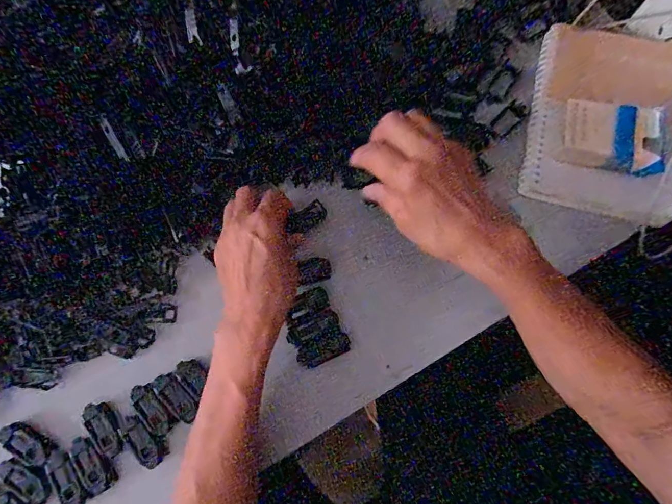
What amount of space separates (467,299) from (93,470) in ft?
1.20

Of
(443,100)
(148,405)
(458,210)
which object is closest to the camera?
(458,210)

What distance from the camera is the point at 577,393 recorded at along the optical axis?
0.33 meters

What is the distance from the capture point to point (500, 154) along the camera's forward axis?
42.1cm

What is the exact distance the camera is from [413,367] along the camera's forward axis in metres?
0.36

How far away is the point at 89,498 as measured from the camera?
0.30 m

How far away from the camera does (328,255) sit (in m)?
0.38

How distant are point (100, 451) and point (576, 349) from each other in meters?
0.41

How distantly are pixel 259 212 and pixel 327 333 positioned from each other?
0.13 metres

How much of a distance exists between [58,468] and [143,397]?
9.0 cm

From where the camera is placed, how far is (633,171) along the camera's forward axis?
1.283ft

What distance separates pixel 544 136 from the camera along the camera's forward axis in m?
0.42

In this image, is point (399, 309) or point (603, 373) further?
point (399, 309)

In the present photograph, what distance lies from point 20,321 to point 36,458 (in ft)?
0.40

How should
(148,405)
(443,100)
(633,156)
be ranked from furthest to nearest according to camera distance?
(443,100), (633,156), (148,405)

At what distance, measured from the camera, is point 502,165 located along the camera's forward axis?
41.8 cm

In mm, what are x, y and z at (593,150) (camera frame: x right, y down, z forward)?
(251, -97, 398)

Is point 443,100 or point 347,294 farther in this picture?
point 443,100

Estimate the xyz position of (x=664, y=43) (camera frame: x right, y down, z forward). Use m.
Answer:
(0.360, -0.227, 0.461)

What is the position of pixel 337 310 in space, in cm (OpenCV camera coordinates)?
(0.1, 5.8, 36.7)

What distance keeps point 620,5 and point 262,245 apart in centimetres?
49.9

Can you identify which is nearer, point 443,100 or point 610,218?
point 610,218

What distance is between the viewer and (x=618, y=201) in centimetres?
40.1
